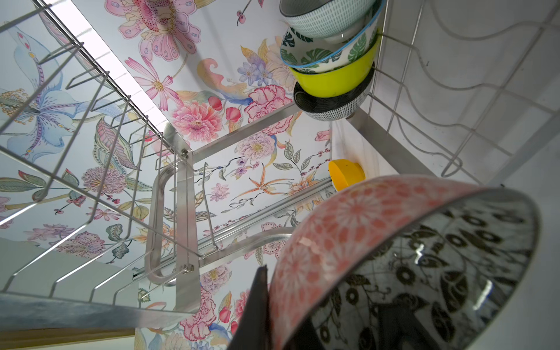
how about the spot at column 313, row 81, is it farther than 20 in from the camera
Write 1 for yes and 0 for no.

0

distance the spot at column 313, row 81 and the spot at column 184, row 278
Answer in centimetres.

Approximately 26 cm.

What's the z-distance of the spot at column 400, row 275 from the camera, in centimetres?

Approximately 12 cm.

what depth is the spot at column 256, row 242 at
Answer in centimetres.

Approximately 24 cm.

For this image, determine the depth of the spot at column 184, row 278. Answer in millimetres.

Approximately 225 mm.

